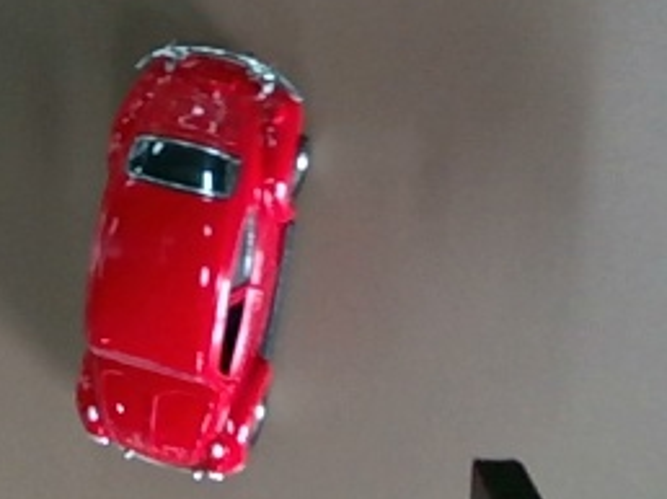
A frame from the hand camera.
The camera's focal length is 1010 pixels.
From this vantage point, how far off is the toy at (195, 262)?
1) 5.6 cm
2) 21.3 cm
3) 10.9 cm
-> 2)
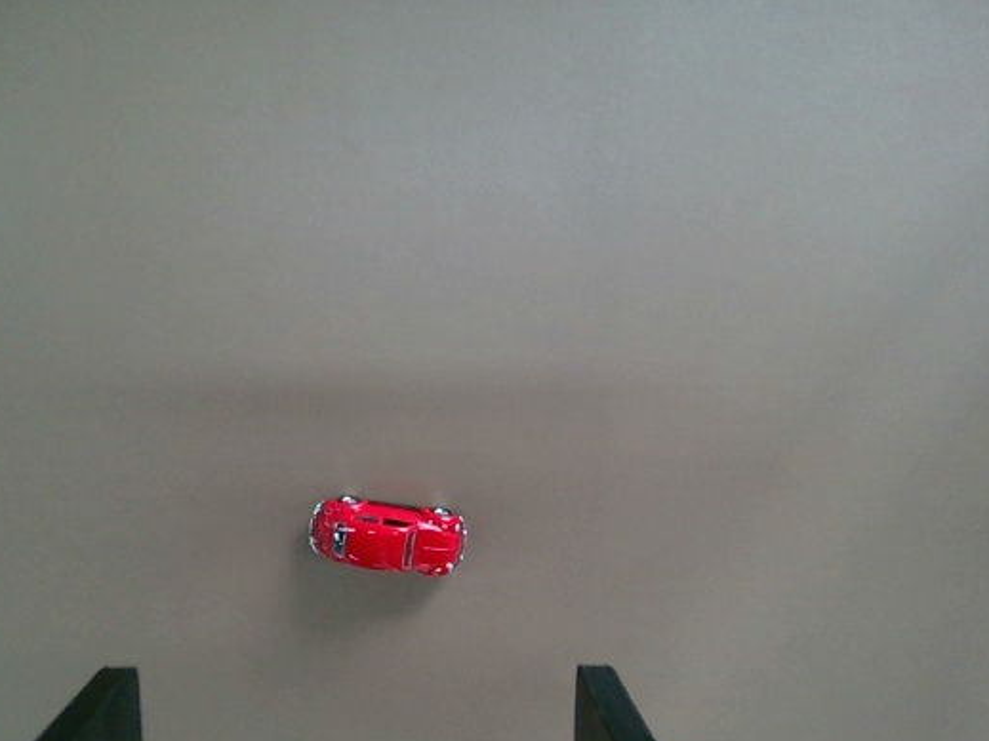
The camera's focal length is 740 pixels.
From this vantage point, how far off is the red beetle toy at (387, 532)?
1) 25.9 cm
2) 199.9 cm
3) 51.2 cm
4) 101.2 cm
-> 3)
